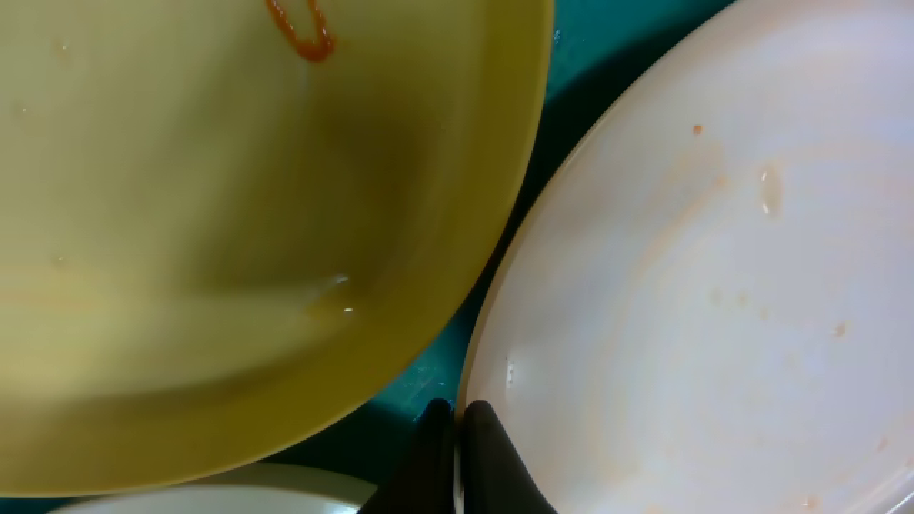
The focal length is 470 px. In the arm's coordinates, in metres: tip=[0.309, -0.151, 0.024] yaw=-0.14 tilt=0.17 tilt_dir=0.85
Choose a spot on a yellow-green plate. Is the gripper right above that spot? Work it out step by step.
Yellow-green plate: pixel (214, 214)
Where the gripper would land: (445, 355)
Gap right in the image ≈ -0.050 m
Gap up in the image ≈ 0.039 m
Image right, in the arm's axes = (cos(yaw), sin(yaw)) = (cos(-0.14), sin(-0.14)) = (0.990, -0.140)
Image up, in the arm's axes = (-sin(yaw), cos(yaw)) = (0.140, 0.990)
Move = gap right × image right + gap up × image up = -0.050 × (0.990, -0.140) + 0.039 × (0.140, 0.990) = (-0.044, 0.046) m
New position = tip + move = (0.309, -0.151) + (-0.044, 0.046) = (0.265, -0.105) m
Distance to move = √((-0.044)² + 0.046²) = 0.064 m
Lined up (within 0.02 m)? 0.064 ≥ 0.02, so no
